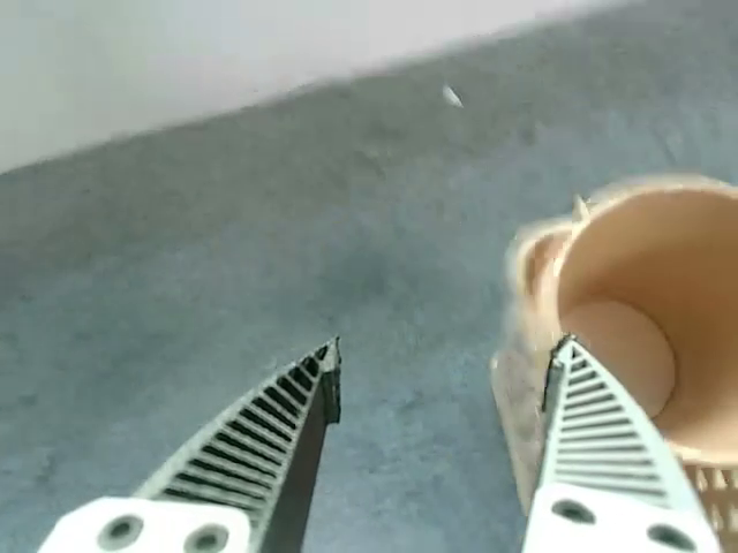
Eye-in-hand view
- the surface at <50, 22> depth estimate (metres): 0.349
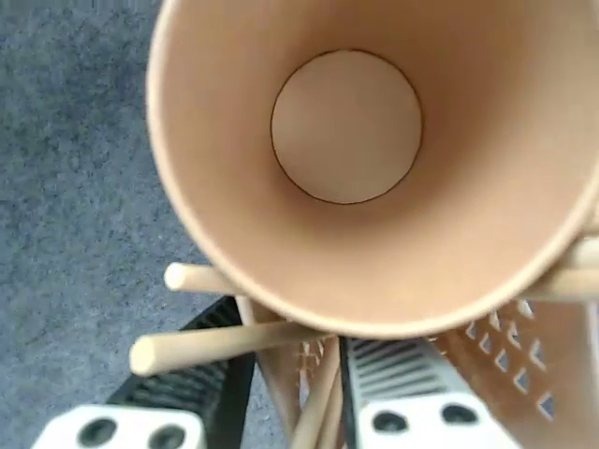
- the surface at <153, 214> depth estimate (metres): 0.208
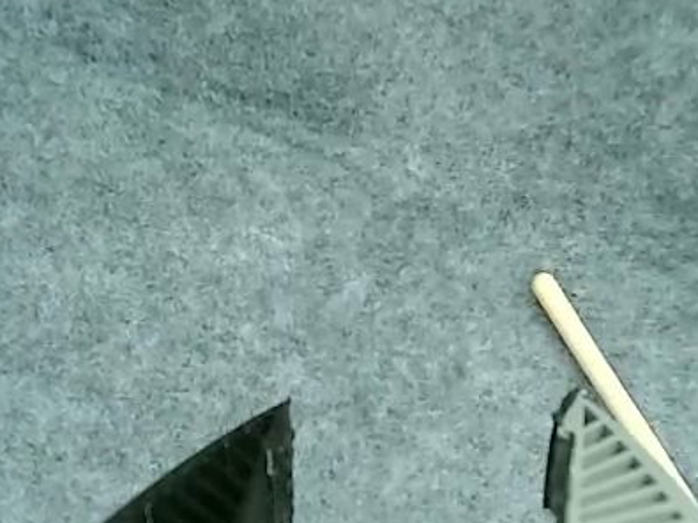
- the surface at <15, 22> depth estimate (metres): 0.184
